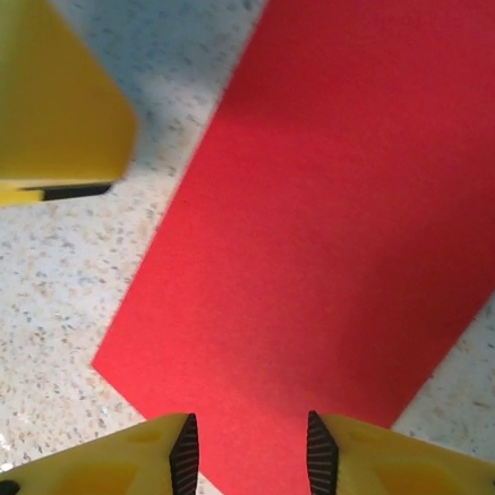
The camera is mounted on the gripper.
how far left or right do the fingers have to go to be in line with the red sheet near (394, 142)
a) left 1.5 in
b) right 1.5 in
b

From the gripper's perspective, how far above or below its aim is the red sheet?
a) up 2.0 in
b) down 2.0 in
a

How much does the wrist need to advance for the fingertips to be even with the red sheet?
a) 1.5 in
b) 2.2 in
b

